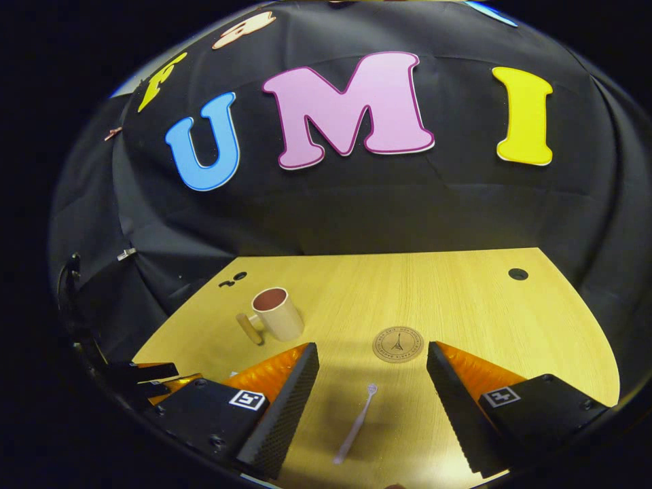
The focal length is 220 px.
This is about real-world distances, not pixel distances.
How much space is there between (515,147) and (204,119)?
0.806 metres

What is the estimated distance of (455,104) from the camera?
1.021 ft

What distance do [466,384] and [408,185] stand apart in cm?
48.0

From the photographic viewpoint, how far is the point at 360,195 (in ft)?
1.700

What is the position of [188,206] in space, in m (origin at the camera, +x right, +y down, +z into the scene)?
(-0.492, -0.150, 0.648)

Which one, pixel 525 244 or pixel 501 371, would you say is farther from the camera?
pixel 525 244

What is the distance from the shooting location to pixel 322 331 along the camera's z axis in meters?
0.383

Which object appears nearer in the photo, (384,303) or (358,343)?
(358,343)

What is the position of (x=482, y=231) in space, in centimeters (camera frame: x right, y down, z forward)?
(42.1, -4.5, 48.0)

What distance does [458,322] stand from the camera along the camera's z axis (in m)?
0.326

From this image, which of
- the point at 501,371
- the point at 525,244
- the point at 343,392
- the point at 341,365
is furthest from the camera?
the point at 525,244

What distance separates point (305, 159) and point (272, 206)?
0.188m

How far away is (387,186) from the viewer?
1.582ft

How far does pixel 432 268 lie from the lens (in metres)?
0.512

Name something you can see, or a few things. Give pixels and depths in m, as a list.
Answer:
- coaster [398, 344]: 0.313 m

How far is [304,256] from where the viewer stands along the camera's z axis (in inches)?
27.87

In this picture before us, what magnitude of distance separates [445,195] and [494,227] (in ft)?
0.621

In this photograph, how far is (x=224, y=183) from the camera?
57.3 centimetres
